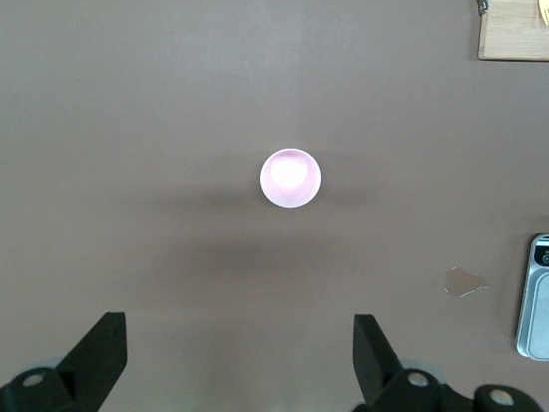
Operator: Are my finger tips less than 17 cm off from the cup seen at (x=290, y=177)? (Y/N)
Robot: N
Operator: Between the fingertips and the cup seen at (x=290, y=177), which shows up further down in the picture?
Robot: the fingertips
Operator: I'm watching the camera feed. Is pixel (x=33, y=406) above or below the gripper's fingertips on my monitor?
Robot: below
